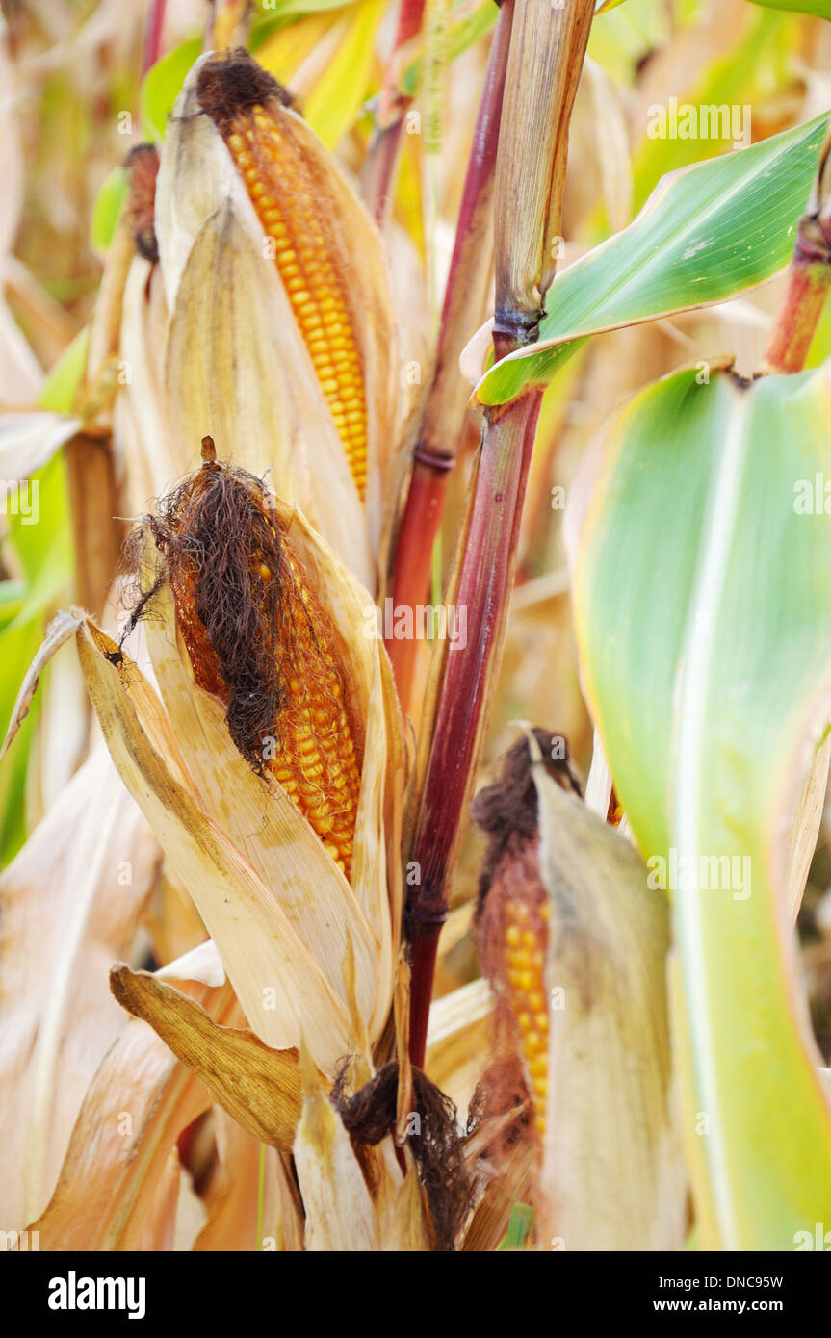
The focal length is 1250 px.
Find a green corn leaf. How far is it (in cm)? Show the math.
Pixel: (677, 253)
Edge pixels: (477, 392), (824, 136)
Size in the image = sqrt((824 - 477)^2 + (392 - 136)^2) = 431 px
True size ≈ 12.8 cm
Distance from the camera = focal length * true size / size in the image = 1250 * 12.8 / 431 = 37.1 cm
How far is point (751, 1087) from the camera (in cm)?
30.2
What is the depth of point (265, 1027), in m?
0.377
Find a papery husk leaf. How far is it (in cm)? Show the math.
Pixel: (270, 333)
Edge pixels: (189, 76), (370, 586)
Size in the image = sqrt((370 - 189)^2 + (586 - 76)^2) = 541 px
True size ≈ 17.9 cm
Distance from the camera = focal length * true size / size in the image = 1250 * 17.9 / 541 = 41.4 cm
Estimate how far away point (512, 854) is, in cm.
33.4
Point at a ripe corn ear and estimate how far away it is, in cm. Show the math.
Pixel: (263, 642)
Edge pixels: (206, 438), (350, 867)
Size in the image = sqrt((350 - 206)^2 + (867 - 438)^2) = 453 px
True size ≈ 12.8 cm
Distance from the camera = focal length * true size / size in the image = 1250 * 12.8 / 453 = 35.3 cm
